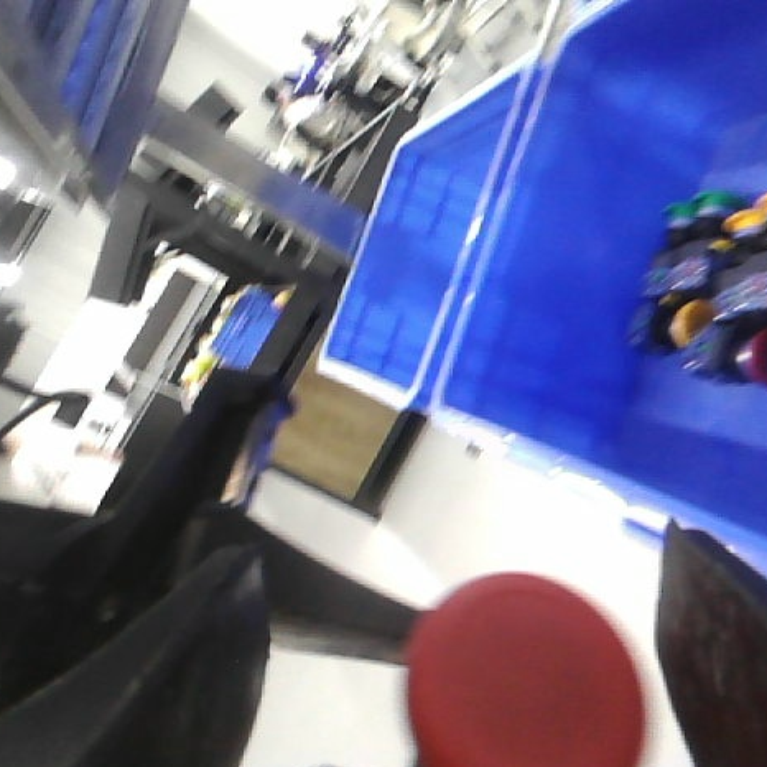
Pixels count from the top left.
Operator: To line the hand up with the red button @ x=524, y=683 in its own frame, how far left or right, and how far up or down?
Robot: Right 10 mm, then down 21 mm.
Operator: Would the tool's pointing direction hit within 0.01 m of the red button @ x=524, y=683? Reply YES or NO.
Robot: NO.
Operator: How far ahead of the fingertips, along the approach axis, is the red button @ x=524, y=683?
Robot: 6 mm.
